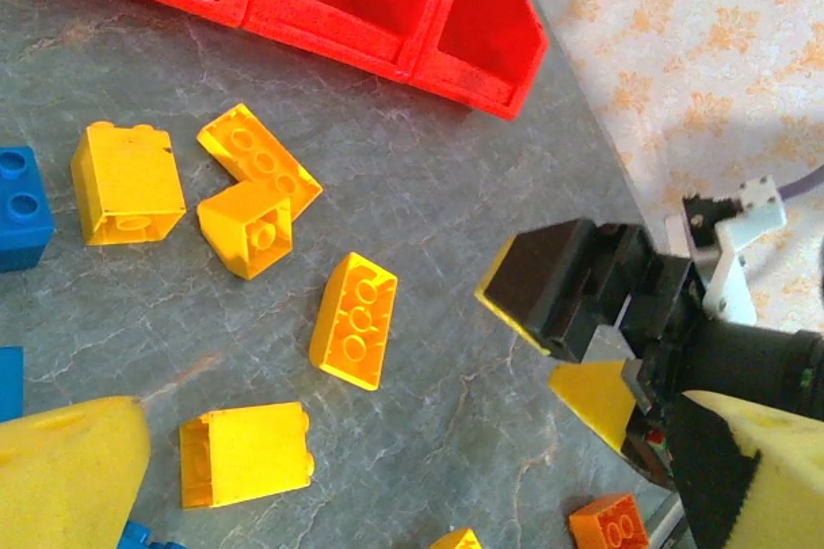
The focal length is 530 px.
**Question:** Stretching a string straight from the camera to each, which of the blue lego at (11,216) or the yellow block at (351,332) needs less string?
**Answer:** the blue lego

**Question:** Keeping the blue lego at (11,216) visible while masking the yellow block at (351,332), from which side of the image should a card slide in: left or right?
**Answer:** right

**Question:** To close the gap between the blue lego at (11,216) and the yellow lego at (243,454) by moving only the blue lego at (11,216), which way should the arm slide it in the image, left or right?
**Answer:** right

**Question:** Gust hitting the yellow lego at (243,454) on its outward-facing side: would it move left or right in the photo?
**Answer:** right

